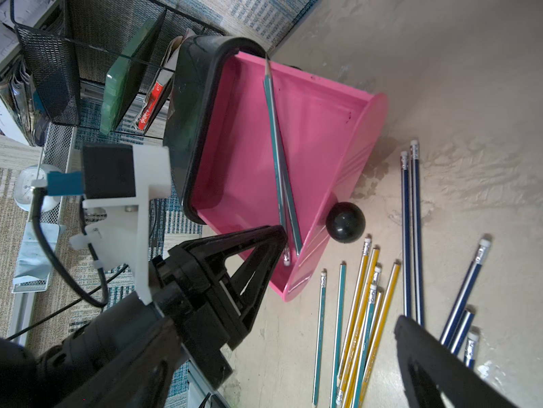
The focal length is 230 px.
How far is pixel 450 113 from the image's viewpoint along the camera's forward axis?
0.691 ft

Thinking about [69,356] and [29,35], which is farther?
[29,35]

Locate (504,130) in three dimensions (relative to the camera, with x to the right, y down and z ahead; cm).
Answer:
(19.4, -5.7, 17.7)

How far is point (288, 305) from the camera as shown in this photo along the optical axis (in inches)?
15.17

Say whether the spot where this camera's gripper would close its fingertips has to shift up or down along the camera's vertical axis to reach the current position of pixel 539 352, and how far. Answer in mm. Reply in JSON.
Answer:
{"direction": "down", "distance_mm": 49}

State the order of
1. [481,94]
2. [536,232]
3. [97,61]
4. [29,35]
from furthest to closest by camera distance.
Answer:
[97,61] > [29,35] > [481,94] > [536,232]

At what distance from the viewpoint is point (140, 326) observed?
0.136 m

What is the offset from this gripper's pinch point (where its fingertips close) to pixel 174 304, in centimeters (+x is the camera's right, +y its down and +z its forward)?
(-6.0, 0.2, 3.6)

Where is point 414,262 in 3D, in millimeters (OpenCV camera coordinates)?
(145, 55, 222)

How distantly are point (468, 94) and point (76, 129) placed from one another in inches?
32.48

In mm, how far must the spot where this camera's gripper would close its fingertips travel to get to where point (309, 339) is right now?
287

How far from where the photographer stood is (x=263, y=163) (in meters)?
0.256

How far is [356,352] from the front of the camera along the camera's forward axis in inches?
10.59

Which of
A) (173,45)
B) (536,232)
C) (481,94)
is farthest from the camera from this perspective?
(173,45)

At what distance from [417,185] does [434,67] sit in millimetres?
115

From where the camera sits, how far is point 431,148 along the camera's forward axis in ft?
0.727

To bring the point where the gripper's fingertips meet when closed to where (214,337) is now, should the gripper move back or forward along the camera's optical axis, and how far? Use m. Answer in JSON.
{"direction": "forward", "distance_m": 0.040}

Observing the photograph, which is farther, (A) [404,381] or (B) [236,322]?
(B) [236,322]

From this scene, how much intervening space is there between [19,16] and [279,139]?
0.432 meters

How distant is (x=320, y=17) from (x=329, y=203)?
14.23 inches

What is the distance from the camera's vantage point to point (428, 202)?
22.0 centimetres

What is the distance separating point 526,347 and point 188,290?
244 millimetres

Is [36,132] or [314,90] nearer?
[314,90]

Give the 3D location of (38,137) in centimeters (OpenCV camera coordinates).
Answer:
(-49.7, -13.2, 52.1)

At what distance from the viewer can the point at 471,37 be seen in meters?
0.200

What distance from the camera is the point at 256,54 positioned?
23.2cm

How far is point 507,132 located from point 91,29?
0.723m
